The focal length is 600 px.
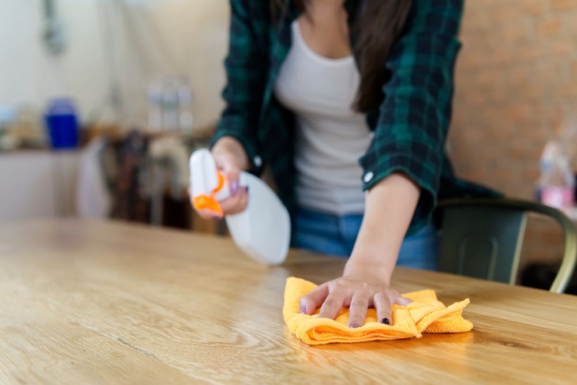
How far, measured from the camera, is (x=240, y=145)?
1.17m

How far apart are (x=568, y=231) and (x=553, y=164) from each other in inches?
72.6

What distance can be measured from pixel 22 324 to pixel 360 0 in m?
0.74

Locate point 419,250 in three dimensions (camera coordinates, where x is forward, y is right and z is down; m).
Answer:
(1.16, 0.25, 0.11)

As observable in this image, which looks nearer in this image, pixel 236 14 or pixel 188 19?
pixel 236 14

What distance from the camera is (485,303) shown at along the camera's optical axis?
72 centimetres

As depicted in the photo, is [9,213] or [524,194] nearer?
[524,194]

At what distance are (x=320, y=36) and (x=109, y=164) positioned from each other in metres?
3.03

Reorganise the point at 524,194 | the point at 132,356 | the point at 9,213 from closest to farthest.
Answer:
the point at 132,356
the point at 524,194
the point at 9,213

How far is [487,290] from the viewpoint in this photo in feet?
2.61

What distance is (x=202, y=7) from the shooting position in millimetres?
4281

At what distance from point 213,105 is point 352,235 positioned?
3172 mm

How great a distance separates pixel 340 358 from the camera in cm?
55

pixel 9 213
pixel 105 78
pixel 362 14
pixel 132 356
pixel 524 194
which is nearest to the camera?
pixel 132 356

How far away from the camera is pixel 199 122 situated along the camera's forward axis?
4.29 m

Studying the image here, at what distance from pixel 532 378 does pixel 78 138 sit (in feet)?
13.8

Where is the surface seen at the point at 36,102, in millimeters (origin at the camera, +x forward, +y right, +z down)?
(4605, -1947, -696)

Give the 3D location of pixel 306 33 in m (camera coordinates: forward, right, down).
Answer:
(1.12, 0.03, -0.30)

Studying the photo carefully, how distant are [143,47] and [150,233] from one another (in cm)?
367

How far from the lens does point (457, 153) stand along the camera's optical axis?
3.49m

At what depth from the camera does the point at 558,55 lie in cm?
297

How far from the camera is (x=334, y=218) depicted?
120 centimetres
